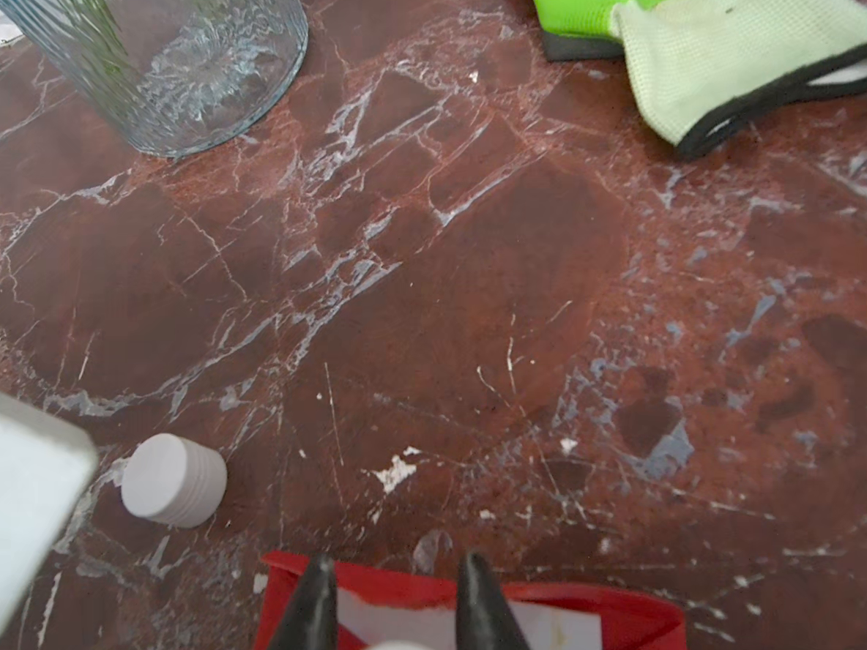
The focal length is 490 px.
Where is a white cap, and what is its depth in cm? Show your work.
Location: (177, 475)
Edges: (125, 465), (221, 497)
Apparent size = √((221 − 125)² + (497 − 465)²) = 101 px
Real size ≈ 3.1 cm
Depth = focal length × real size / apparent size = 490 × 3.1 / 101 = 15.0 cm
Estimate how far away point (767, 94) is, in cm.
16.1
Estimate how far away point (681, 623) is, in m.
0.114
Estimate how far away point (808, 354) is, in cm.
13.6
